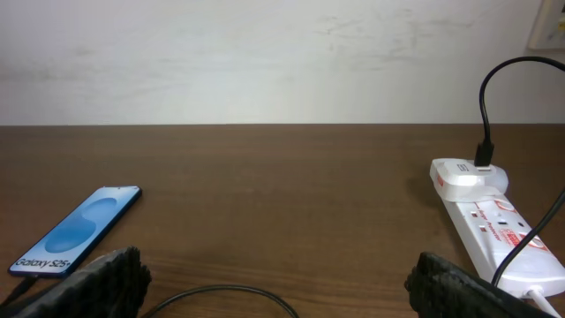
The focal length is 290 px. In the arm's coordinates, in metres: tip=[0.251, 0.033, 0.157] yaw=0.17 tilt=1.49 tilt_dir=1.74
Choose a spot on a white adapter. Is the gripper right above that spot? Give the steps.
White adapter: pixel (491, 226)
Spot straight below the gripper: below the picture
Error right in the picture ≈ 0.208 m
Error up in the picture ≈ 0.157 m
Picture right, in the arm's axes = (cos(yaw), sin(yaw)) = (cos(0.17), sin(0.17)) = (0.986, 0.169)
Picture up, in the arm's axes = (-sin(yaw), cos(yaw)) = (-0.169, 0.986)
Move = error right · picture right + error up · picture up = 0.208 · (0.986, 0.169) + 0.157 · (-0.169, 0.986) = (0.179, 0.190) m
New position = tip + move = (0.251, 0.033) + (0.179, 0.190) = (0.430, 0.223) m
Distance to move = √(0.179² + 0.190²) = 0.261 m
Lined up (within 0.02 m)? 0.261 ≥ 0.02, so no
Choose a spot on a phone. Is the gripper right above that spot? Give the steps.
Phone: pixel (57, 253)
Spot straight below the gripper: below the picture
Error right in the picture ≈ -0.270 m
Error up in the picture ≈ 0.165 m
Picture right, in the arm's axes = (cos(yaw), sin(yaw)) = (cos(0.17), sin(0.17)) = (0.986, 0.169)
Picture up, in the arm's axes = (-sin(yaw), cos(yaw)) = (-0.169, 0.986)
Move = error right · picture right + error up · picture up = -0.270 · (0.986, 0.169) + 0.165 · (-0.169, 0.986) = (-0.294, 0.117) m
New position = tip + move = (0.251, 0.033) + (-0.294, 0.117) = (-0.043, 0.150) m
Distance to move = √((-0.294)² + 0.117²) = 0.316 m
Lined up (within 0.02 m)? 0.316 ≥ 0.02, so no
